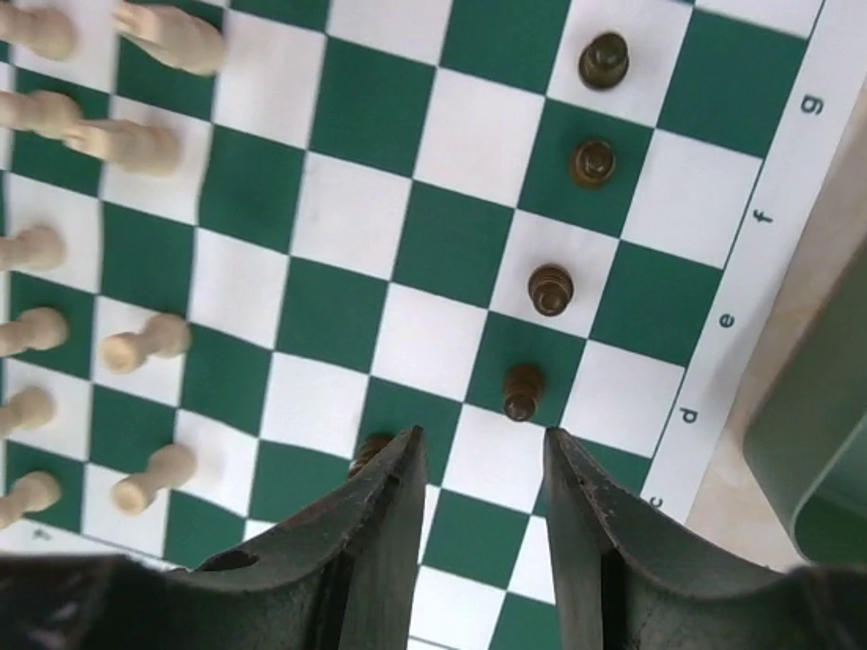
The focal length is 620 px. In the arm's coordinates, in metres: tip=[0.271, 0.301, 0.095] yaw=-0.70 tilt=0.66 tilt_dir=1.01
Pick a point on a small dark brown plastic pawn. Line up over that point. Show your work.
Small dark brown plastic pawn: pixel (523, 383)
Where the gripper would land: (509, 369)
Gap right in the picture ≈ 0.006 m
Gap up in the picture ≈ -0.003 m
Picture right, in the arm's axes = (cos(yaw), sin(yaw)) = (cos(-0.70), sin(-0.70)) = (0.765, -0.644)
Picture up, in the arm's axes = (-sin(yaw), cos(yaw)) = (0.644, 0.765)
Move = gap right · picture right + gap up · picture up = 0.006 · (0.765, -0.644) + (-0.003) · (0.644, 0.765) = (0.003, -0.006) m
Target = tip + move = (0.271, 0.301) + (0.003, -0.006) = (0.274, 0.295) m
Length of the move = √(0.003² + (-0.006)²) = 0.007 m
Lined up before the move (within 0.02 m)? 0.007 < 0.02, so yes
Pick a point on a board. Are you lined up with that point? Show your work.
Board: pixel (365, 202)
Where the gripper would land: (509, 369)
Gap right in the picture ≈ -0.051 m
Gap up in the picture ≈ 0.058 m
Picture right, in the arm's axes = (cos(yaw), sin(yaw)) = (cos(-0.70), sin(-0.70)) = (0.765, -0.644)
Picture up, in the arm's axes = (-sin(yaw), cos(yaw)) = (0.644, 0.765)
Move = gap right · picture right + gap up · picture up = -0.051 · (0.765, -0.644) + 0.058 · (0.644, 0.765) = (-0.002, 0.077) m
Target = tip + move = (0.271, 0.301) + (-0.002, 0.077) = (0.269, 0.378) m
Length of the move = √((-0.002)² + 0.077²) = 0.077 m
Lined up (within 0.02 m)? 0.077 ≥ 0.02, so no
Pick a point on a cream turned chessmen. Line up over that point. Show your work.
Cream turned chessmen: pixel (173, 463)
Where the gripper would land: (509, 369)
Gap right in the picture ≈ -0.133 m
Gap up in the picture ≈ -0.043 m
Picture right, in the arm's axes = (cos(yaw), sin(yaw)) = (cos(-0.70), sin(-0.70)) = (0.765, -0.644)
Picture up, in the arm's axes = (-sin(yaw), cos(yaw)) = (0.644, 0.765)
Move = gap right · picture right + gap up · picture up = -0.133 · (0.765, -0.644) + (-0.043) · (0.644, 0.765) = (-0.129, 0.053) m
Target = tip + move = (0.271, 0.301) + (-0.129, 0.053) = (0.142, 0.354) m
Length of the move = √((-0.129)² + 0.053²) = 0.139 m
Lined up before the move (within 0.02 m)? 0.139 ≥ 0.02, so no
